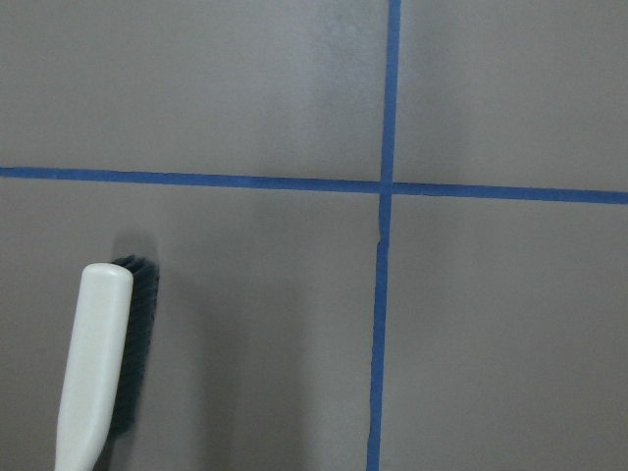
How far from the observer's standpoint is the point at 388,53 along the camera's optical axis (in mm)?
384

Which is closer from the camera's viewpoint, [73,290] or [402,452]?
[402,452]

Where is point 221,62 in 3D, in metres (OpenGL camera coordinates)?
(-0.081, 0.149, -0.393)

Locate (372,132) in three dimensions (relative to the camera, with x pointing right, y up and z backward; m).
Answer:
(0.048, 0.085, -0.381)

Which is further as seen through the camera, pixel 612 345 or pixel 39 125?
pixel 39 125

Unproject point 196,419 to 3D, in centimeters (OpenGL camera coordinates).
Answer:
(-9.9, -15.5, -37.9)

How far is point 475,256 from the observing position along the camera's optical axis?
14.57 inches

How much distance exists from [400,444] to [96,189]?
335 millimetres

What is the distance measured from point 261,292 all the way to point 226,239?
0.177 feet

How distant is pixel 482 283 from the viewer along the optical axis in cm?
36.9

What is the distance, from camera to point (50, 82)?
0.403 meters

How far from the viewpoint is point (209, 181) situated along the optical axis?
389 mm

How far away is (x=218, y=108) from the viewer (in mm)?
391

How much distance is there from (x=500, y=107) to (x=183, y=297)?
0.309 m

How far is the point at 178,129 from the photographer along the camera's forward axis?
393mm

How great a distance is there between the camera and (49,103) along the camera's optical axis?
15.85 inches

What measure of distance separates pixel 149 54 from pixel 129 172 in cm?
10.5

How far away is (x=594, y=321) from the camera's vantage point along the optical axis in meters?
0.361

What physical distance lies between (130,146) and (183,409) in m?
0.230

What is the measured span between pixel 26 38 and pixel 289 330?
353 millimetres
